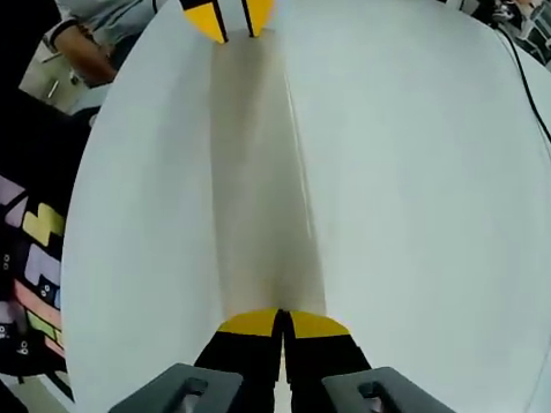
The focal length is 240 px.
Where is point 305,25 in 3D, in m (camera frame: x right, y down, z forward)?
(0.030, -0.191, 0.205)

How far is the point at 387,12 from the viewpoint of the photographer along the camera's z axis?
8.48 inches

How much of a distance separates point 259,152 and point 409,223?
0.394 ft

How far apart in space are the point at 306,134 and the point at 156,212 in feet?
0.411

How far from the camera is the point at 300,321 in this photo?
9.6 cm

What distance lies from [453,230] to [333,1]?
29.1 centimetres

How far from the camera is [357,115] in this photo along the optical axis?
17.8cm

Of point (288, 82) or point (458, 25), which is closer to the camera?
point (288, 82)

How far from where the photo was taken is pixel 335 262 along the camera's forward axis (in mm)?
154

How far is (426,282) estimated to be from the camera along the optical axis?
14.8 cm

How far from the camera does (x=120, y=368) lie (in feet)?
0.451

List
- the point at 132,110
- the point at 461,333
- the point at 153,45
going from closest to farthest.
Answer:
the point at 461,333 → the point at 132,110 → the point at 153,45

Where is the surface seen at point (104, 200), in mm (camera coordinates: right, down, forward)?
(-144, -4, 170)

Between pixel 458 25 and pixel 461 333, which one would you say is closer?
pixel 461 333

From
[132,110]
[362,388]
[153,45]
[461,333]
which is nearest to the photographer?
[362,388]

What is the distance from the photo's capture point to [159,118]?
184 mm

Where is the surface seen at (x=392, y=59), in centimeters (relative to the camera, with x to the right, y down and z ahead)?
(11.7, -14.9, 19.3)

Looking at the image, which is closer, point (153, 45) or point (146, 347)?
point (146, 347)

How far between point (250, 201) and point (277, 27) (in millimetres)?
190

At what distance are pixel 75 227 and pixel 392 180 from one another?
269 mm

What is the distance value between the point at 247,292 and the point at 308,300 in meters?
0.039

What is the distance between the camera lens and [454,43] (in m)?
0.205

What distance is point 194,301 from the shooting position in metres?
0.151
